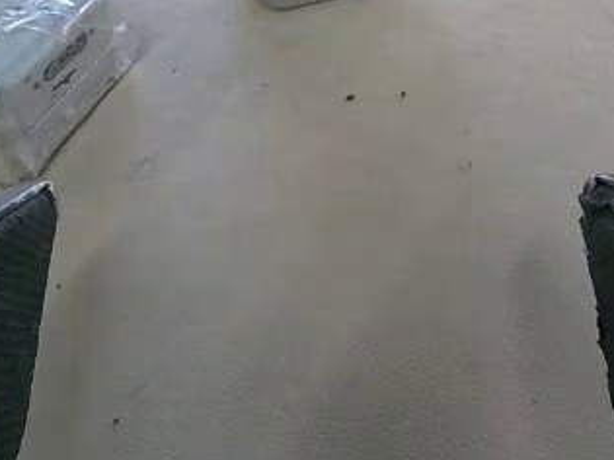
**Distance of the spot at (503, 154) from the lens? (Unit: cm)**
It's 14.4 cm away.

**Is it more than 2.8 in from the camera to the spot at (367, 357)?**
yes

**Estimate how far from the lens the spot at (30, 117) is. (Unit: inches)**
About 5.2 in.

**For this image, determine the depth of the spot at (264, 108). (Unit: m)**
Approximately 0.151 m.

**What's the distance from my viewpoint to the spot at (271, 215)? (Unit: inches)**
5.2 in, roughly.

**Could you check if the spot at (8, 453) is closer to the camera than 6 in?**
yes

